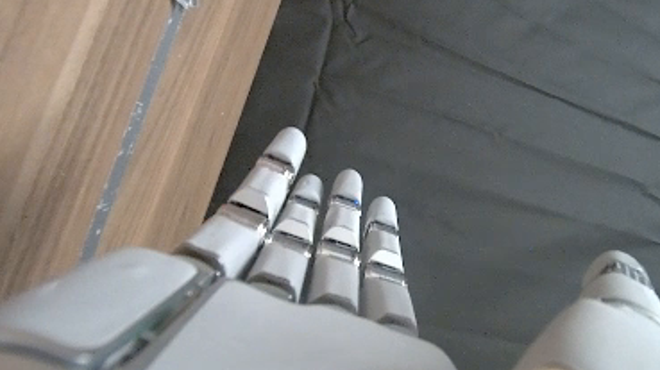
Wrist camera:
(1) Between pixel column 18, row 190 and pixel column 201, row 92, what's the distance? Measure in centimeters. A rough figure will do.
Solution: I get 21cm.
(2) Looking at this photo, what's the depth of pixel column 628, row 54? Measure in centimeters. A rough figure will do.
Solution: Around 63cm.
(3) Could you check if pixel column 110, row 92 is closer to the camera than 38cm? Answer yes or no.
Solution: Yes.
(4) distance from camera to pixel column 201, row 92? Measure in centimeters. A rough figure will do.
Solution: It's roughly 40cm from the lens.
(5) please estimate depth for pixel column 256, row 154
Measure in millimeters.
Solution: I'd say 573mm.
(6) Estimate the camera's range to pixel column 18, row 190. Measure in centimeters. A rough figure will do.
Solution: Looks like 21cm.
